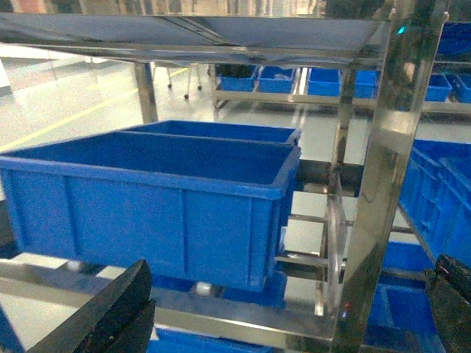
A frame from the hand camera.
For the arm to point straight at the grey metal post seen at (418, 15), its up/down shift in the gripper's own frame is 62 mm up.
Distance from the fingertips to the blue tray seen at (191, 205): 392 mm.
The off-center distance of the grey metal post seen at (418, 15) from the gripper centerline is 106 mm to the right.
